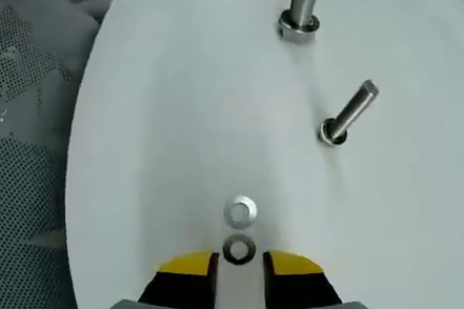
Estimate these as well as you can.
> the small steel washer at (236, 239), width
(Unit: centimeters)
roughly 1.9 centimeters
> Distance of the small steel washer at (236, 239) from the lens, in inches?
4.8 inches, roughly.
